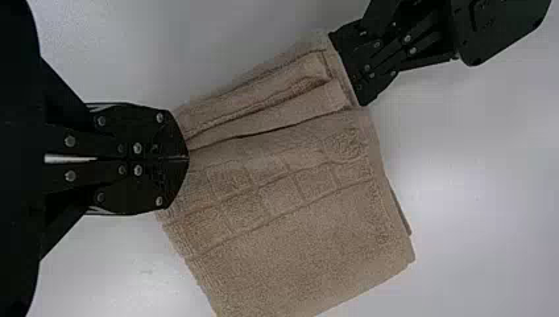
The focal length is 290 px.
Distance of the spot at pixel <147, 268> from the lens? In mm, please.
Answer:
250 mm.
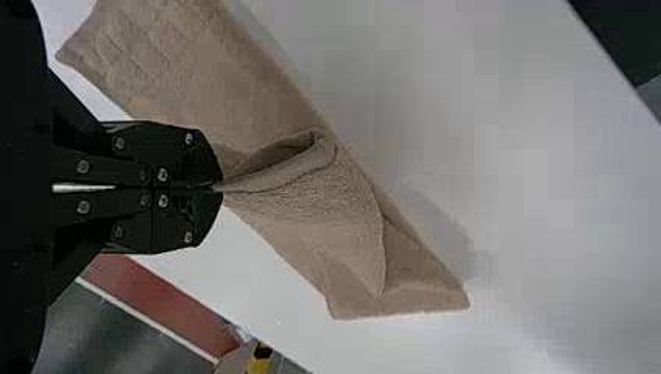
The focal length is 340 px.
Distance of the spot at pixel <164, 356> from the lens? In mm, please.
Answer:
3023 mm.
